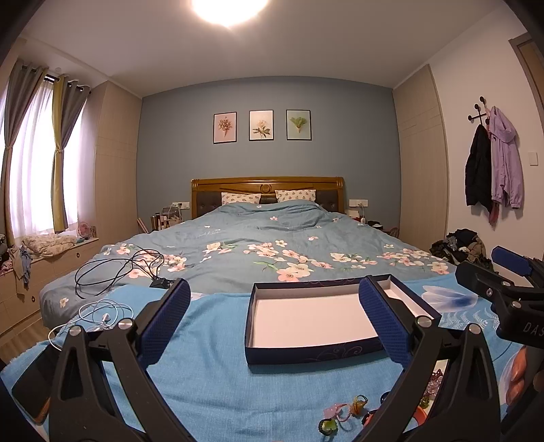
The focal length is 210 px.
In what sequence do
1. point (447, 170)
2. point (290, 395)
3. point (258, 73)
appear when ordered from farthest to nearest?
point (258, 73) → point (447, 170) → point (290, 395)

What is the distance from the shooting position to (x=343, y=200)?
92.81 inches

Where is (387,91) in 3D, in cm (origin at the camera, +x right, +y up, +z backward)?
(159.5, 180.7, -222.1)

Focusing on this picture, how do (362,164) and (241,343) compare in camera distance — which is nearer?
(241,343)

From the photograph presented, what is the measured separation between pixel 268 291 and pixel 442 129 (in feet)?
7.373

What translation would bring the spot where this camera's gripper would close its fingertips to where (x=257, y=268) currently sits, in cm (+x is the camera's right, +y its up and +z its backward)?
(-5.3, -12.1, -52.1)

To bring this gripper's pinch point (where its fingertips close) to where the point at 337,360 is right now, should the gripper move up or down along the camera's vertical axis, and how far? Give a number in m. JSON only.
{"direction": "down", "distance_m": 0.148}

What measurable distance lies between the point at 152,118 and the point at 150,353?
319.6cm

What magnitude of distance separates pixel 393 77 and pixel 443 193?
1622 mm

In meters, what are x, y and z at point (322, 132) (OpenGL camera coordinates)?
(0.577, 1.059, -2.339)

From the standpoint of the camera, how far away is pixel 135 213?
2477 mm

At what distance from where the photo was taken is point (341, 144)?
92.60 inches

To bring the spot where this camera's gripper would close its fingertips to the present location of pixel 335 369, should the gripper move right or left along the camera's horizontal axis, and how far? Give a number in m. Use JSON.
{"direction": "right", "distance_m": 0.076}

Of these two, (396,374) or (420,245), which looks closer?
(396,374)

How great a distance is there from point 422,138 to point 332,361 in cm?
251.2

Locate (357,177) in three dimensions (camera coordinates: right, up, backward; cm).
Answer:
(102.0, 51.6, -240.1)

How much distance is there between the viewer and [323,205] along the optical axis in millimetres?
2294

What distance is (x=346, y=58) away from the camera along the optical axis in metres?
1.733

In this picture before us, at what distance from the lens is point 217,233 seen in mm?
1145

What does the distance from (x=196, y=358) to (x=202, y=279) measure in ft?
1.267

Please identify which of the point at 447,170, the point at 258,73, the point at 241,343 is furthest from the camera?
the point at 258,73

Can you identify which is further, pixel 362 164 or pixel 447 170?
pixel 362 164

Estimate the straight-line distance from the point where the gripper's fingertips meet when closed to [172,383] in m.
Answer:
0.198

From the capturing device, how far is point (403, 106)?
6.701 feet

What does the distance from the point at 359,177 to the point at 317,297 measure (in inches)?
91.58

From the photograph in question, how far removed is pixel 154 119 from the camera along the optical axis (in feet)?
7.683

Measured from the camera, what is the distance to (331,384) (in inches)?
7.02
